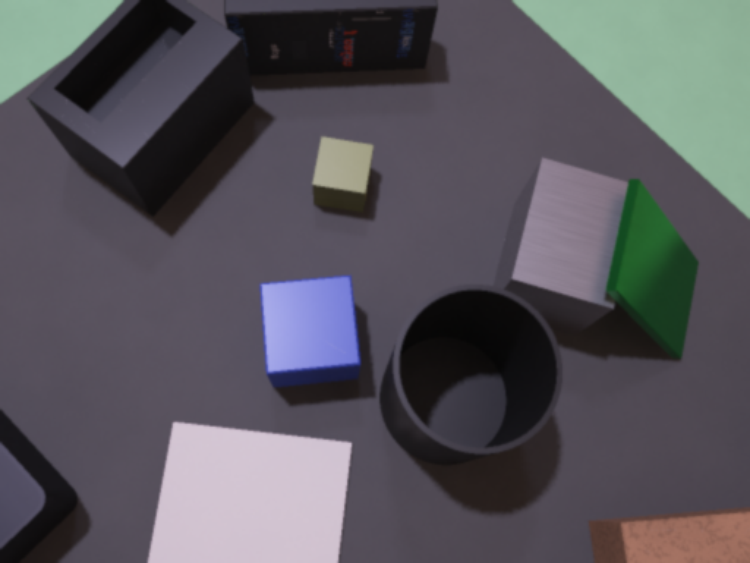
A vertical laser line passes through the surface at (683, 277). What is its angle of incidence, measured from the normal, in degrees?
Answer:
49
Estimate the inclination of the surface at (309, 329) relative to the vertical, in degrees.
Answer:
90
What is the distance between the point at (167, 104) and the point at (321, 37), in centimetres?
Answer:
9
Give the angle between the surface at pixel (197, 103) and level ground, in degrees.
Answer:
90
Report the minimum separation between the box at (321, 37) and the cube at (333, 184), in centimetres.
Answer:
5
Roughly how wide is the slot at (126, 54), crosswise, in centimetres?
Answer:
3
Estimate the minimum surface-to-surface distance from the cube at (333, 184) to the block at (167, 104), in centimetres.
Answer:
5
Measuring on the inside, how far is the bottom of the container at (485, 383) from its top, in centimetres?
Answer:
9
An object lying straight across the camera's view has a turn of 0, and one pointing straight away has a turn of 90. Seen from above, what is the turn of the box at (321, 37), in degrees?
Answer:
4
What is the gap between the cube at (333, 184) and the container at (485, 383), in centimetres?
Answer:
7
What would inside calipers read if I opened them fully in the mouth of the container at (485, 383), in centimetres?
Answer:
6
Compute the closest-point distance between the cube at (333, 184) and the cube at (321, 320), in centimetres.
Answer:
5
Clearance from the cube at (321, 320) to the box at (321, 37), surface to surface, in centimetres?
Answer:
12
